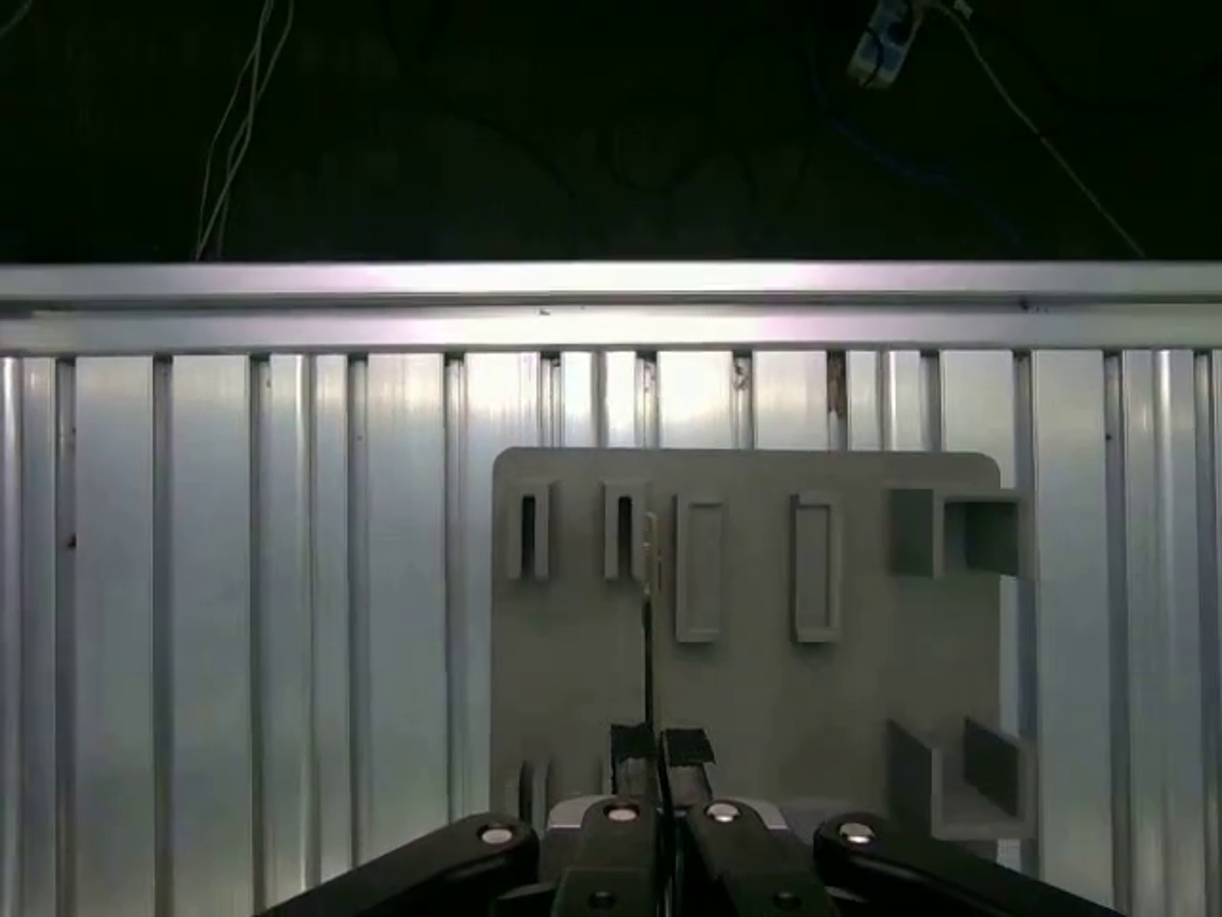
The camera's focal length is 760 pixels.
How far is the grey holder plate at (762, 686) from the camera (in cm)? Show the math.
Real size: about 20.6 cm
Edge pixels: (494, 640), (998, 646)
Size in pixels = sqrt((998 - 494)^2 + (646 - 640)^2) = 504 px
Depth = focal length * real size / size in pixels = 760 * 20.6 / 504 = 31.1 cm
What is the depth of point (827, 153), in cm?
115.5
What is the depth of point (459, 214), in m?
1.135
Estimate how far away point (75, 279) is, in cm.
30.5
